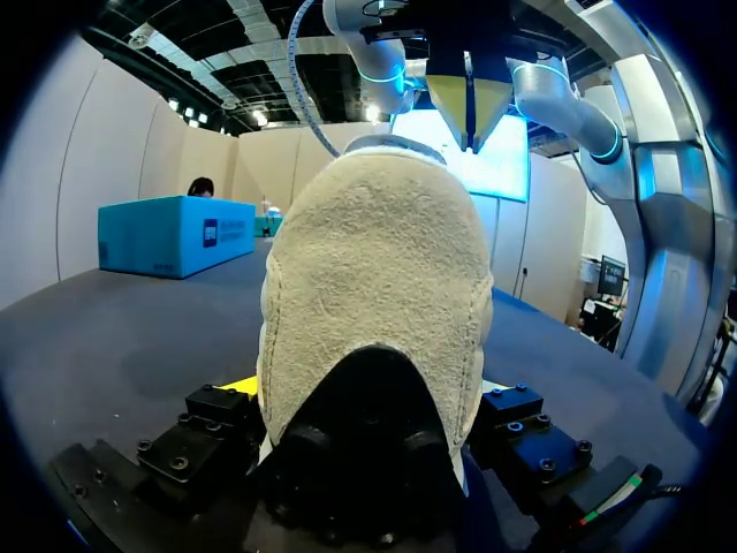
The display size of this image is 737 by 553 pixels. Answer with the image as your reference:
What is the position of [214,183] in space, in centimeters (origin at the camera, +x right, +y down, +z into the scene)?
(-168.2, -109.3, 216.8)

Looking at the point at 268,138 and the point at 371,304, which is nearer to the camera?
the point at 371,304

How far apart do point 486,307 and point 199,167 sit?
284.4cm

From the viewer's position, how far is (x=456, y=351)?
2.64 inches

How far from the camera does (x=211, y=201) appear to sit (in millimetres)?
388

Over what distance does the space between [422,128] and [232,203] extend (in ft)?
5.138

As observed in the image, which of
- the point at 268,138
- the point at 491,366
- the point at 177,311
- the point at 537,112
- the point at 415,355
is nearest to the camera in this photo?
the point at 415,355

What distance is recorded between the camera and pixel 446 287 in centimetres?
6.9

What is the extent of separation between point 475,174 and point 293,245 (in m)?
1.712

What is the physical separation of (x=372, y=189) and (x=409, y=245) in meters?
0.020

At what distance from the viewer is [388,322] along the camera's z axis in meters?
0.066

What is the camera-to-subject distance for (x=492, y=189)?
1.389 m

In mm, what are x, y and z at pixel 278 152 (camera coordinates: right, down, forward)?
(-946, -1391, 2232)

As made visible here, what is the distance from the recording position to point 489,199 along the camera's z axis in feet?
5.324

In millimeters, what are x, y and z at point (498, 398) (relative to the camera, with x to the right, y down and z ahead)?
(51, 45, 77)

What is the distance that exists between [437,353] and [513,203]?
8.148ft

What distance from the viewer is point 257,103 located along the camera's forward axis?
3.522 m

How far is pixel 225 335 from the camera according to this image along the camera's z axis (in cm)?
19.3

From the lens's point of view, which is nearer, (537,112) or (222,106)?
(537,112)

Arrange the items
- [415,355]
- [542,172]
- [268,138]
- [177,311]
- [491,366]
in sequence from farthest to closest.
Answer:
[268,138] → [542,172] → [177,311] → [491,366] → [415,355]

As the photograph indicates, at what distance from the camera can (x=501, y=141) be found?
1.278m

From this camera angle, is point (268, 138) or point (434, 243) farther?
point (268, 138)
